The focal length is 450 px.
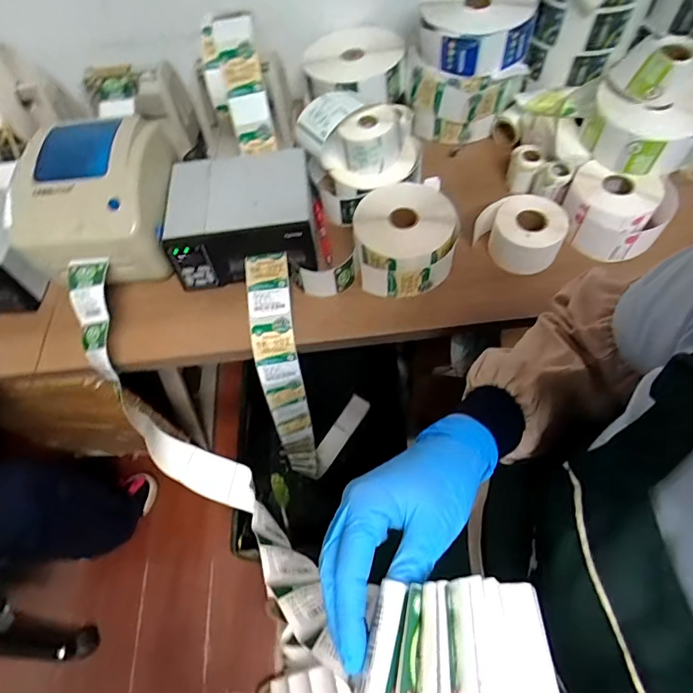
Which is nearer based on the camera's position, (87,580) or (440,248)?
(440,248)

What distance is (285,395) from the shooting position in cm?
75.4

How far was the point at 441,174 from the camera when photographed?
79.6 cm

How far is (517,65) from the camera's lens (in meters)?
0.69

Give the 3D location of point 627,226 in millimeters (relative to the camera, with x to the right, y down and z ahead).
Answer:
(408, -175, 653)

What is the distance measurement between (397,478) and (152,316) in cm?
55.0

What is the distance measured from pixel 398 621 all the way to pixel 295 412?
22.57 inches

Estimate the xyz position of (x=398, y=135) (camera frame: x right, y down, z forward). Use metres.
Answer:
(0.081, -0.330, 0.703)

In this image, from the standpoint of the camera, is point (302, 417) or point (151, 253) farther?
point (302, 417)

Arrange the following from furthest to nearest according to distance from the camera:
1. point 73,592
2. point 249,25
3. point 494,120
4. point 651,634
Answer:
point 73,592, point 494,120, point 249,25, point 651,634

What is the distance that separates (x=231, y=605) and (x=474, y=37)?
151.3 cm

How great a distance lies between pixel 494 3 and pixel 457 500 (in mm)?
660

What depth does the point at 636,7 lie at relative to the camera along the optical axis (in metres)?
0.64

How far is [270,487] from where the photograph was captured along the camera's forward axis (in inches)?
53.59

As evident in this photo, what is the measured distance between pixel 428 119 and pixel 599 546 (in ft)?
2.36

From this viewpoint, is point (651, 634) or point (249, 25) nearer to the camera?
point (651, 634)

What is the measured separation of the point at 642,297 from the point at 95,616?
5.054 feet

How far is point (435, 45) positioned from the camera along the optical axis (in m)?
0.66

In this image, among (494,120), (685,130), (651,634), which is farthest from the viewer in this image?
(494,120)

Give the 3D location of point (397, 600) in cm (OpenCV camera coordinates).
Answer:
(2.8, 14.1, 24.9)

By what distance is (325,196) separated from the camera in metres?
0.75

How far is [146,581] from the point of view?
1329mm

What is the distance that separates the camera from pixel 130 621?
131.1 cm
